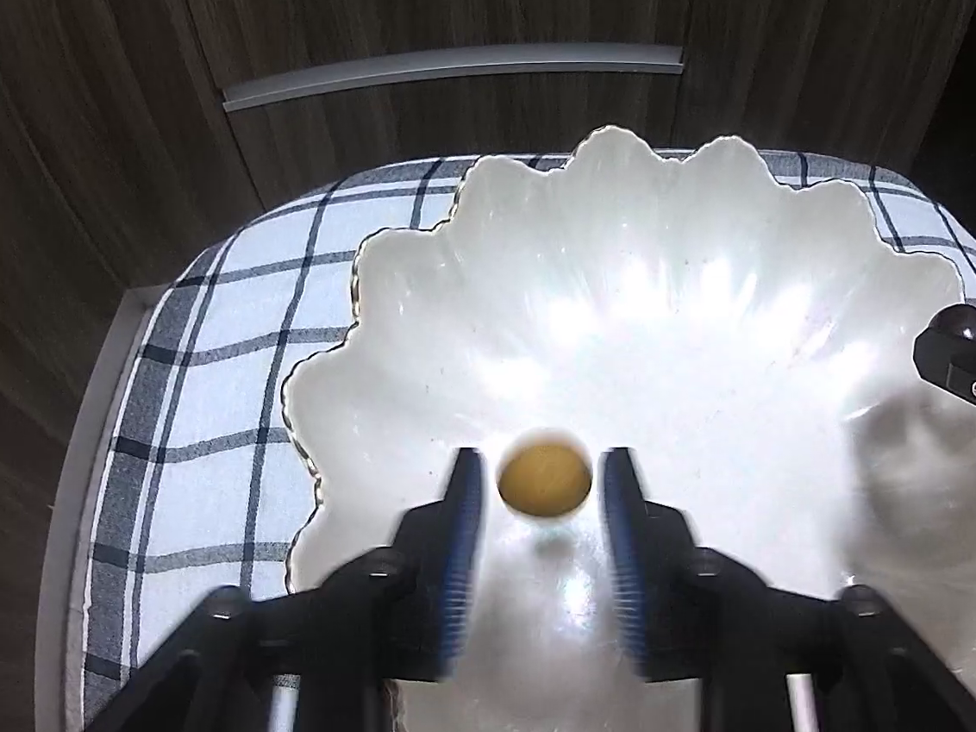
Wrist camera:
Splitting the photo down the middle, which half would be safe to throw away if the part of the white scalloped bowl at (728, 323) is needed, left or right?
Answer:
Left.
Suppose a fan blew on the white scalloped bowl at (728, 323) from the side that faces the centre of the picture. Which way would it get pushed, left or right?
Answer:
Right.
